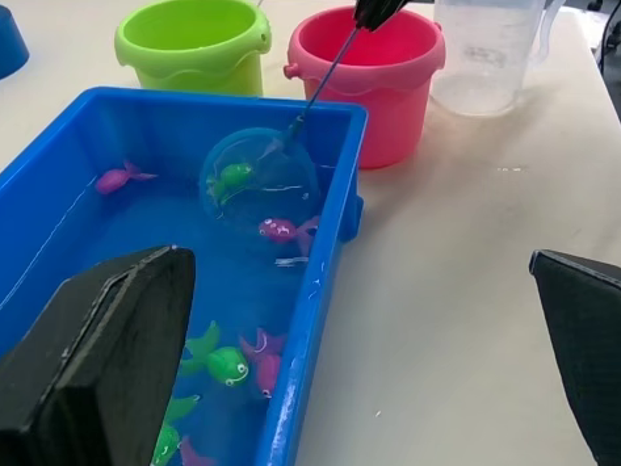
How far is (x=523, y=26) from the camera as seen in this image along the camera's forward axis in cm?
40.6

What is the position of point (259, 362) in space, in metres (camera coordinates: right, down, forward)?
(-0.026, 0.066, 0.266)

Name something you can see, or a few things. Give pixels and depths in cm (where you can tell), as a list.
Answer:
- green fish (234, 175): 35.0 cm
- clear cup (490, 28)

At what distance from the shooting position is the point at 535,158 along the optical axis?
43.1cm

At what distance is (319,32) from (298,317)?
26.5 centimetres

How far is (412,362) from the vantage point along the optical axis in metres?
0.286

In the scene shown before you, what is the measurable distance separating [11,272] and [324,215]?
0.592 ft

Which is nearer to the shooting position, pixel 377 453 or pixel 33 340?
pixel 33 340

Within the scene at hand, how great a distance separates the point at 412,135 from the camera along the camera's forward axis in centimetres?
40.1

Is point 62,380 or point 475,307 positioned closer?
point 62,380

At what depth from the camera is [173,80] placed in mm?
387

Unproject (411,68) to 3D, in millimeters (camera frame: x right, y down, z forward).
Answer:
(67, -109, 339)

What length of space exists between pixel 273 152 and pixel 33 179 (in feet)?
0.471

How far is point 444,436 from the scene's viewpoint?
0.254m

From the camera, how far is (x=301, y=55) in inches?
14.25

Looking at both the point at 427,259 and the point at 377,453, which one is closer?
the point at 377,453

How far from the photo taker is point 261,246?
1.084 ft

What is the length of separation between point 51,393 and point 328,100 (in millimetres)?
323
